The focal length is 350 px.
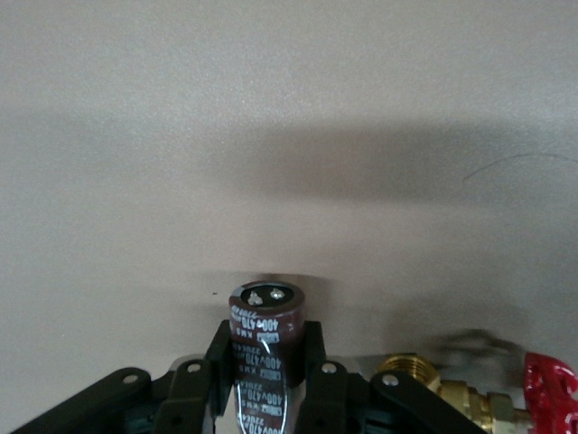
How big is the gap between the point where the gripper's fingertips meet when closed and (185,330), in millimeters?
45

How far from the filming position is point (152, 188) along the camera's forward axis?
0.16 m

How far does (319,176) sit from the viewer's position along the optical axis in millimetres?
150

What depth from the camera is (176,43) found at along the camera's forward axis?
14.4 cm

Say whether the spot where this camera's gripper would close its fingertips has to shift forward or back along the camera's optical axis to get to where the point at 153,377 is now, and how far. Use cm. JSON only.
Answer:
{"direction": "forward", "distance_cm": 2.0}

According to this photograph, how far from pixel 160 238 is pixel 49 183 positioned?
0.194ft

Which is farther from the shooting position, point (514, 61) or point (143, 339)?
point (143, 339)

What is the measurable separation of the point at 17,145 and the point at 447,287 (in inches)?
8.20

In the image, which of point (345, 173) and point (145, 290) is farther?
point (145, 290)

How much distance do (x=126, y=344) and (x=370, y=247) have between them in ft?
0.44

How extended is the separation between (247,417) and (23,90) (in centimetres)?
17.2

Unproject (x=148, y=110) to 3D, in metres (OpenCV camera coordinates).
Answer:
(-0.063, -0.048, 0.152)

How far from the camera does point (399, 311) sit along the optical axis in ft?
0.53

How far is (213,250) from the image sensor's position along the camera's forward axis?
0.16 m

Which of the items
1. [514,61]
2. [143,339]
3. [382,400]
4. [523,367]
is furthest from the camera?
[143,339]

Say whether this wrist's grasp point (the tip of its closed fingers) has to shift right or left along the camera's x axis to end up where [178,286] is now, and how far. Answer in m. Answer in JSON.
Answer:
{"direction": "left", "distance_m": 0.045}

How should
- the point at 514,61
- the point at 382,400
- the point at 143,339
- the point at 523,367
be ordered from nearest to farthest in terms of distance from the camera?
the point at 382,400, the point at 514,61, the point at 523,367, the point at 143,339

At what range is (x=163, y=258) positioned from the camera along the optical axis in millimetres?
167

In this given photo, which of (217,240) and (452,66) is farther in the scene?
(217,240)

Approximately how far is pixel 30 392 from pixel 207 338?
0.11 m

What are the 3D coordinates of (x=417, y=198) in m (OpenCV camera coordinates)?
(0.053, -0.010, 0.148)

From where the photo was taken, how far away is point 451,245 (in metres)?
0.15

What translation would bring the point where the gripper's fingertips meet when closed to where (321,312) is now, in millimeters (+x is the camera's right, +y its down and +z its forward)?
(24, -19, 0)

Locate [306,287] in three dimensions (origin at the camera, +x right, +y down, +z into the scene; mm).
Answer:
(7, 31, 163)

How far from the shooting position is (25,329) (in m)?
0.19

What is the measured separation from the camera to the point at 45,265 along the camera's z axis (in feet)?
0.58

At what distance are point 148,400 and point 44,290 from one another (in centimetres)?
11.2
